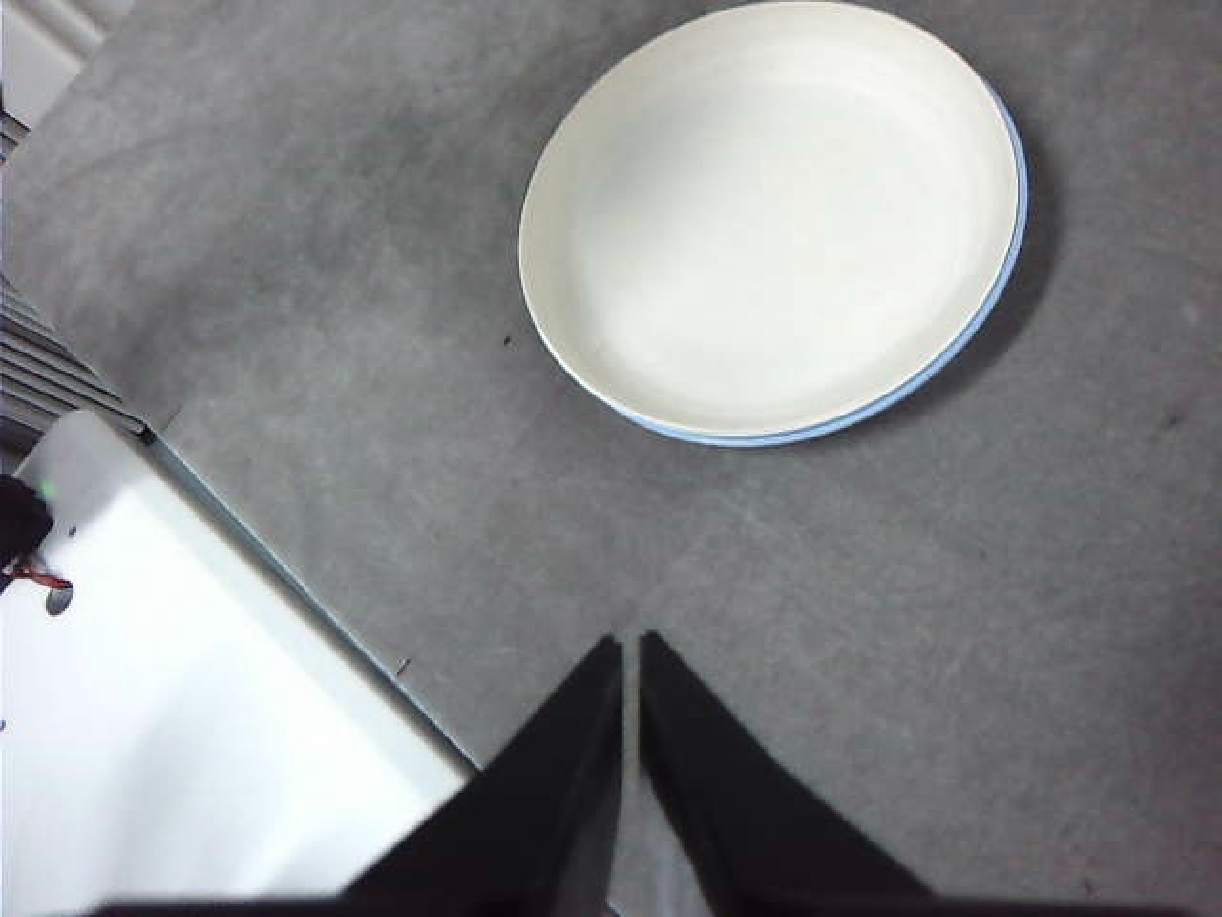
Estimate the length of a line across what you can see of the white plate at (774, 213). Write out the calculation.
Physical size ≈ 19.9 cm
Edges: (596, 397), (946, 47)
Size in pixels = √((946 − 596)² + (397 − 47)²) = 495 px
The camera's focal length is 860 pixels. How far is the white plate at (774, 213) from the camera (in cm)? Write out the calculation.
Depth = focal length × physical size ÷ size in pixels = 860 × 19.9 ÷ 495 = 34.6 cm
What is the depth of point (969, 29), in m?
0.386
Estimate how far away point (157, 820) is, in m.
0.391
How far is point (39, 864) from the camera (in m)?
0.409
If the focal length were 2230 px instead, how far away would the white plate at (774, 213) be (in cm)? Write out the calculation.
Depth = focal length × physical size ÷ size in pixels = 2230 × 19.9 ÷ 495 = 89.7 cm
